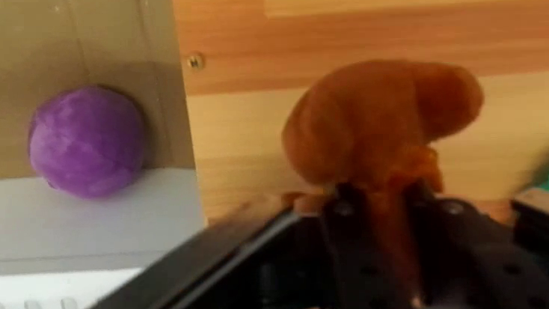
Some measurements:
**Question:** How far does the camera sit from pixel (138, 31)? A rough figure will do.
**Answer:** About 13 inches.

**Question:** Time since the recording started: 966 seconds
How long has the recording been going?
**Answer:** The recording has been going for 966 seconds.

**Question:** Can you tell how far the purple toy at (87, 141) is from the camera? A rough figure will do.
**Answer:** About 12 inches.

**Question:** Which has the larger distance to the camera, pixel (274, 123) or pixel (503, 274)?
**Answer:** Pixel (274, 123).

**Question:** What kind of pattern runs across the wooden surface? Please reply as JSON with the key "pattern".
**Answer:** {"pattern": "wide bands of lighter and darker wood"}

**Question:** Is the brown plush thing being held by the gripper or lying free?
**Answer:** It appears to be held between the gripper's dark jaws.

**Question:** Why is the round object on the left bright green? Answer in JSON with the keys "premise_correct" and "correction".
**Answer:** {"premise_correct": false, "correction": "The round object on the left is purple, not green."}

